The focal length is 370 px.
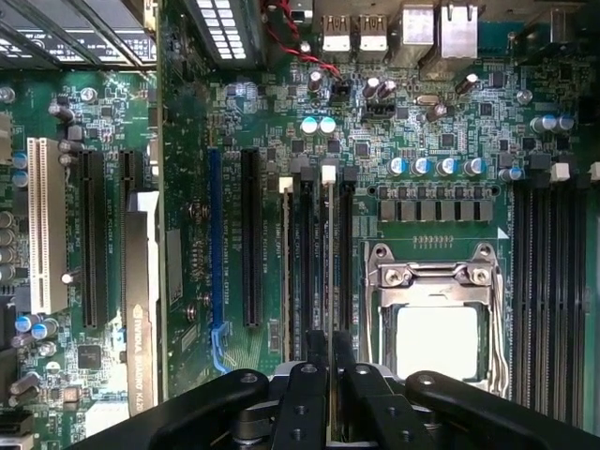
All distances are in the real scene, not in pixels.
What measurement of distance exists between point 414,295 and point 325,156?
0.282ft

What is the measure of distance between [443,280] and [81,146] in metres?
0.200

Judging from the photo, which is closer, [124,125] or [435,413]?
[435,413]

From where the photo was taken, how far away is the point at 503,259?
0.645 ft

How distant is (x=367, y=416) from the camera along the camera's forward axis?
0.281 feet

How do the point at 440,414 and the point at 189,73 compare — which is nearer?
the point at 440,414

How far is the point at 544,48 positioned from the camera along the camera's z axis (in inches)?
6.95

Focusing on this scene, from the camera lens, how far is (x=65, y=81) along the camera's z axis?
18.9cm

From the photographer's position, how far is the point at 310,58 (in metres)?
0.172

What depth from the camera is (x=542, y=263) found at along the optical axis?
7.68 inches

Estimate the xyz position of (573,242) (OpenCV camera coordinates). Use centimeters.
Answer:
(14.5, 0.7, 19.4)

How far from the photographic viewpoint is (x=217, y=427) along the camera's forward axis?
89 mm

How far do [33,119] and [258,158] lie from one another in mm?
119

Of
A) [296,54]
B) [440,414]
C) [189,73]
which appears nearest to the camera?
[440,414]

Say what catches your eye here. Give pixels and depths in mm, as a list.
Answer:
- graphics card (141, 300): 124 mm
- CPU socket (437, 314): 191 mm

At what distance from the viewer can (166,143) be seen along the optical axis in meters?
0.125

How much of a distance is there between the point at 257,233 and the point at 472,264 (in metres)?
0.114

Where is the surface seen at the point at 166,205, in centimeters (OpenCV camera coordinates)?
(-4.5, -0.8, 12.5)
